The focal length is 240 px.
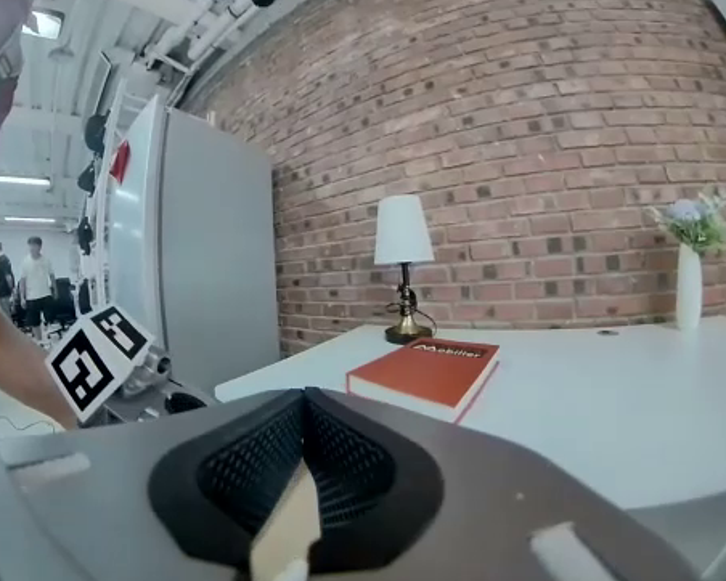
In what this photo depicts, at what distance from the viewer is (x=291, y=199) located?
101.6 centimetres

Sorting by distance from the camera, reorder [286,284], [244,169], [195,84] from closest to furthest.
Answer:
[244,169], [286,284], [195,84]

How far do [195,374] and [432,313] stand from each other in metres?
0.790

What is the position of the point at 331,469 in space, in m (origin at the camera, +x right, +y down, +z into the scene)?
(-0.009, 0.071, 0.085)

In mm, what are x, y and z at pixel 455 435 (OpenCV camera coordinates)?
(36, 54, 85)

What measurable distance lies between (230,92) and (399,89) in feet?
4.112

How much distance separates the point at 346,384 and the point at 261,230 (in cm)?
77.3

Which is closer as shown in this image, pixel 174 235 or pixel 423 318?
pixel 174 235

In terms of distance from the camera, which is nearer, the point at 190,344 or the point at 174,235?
the point at 174,235

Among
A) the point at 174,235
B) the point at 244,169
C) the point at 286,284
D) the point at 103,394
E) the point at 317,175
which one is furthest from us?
the point at 286,284

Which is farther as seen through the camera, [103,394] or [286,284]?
[286,284]

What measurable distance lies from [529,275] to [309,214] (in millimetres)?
823

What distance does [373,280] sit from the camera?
2.899 feet

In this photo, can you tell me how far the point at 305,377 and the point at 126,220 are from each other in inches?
30.38

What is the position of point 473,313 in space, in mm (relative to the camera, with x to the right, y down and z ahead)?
(342, 73, 755)

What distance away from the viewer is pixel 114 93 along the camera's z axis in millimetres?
1077

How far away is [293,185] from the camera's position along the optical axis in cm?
100.5

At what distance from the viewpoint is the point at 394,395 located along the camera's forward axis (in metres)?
0.319

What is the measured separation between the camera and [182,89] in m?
1.275

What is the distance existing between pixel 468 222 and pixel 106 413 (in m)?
0.867

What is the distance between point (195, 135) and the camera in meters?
0.595

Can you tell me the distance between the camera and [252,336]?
0.871 metres

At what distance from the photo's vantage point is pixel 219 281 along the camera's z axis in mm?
724
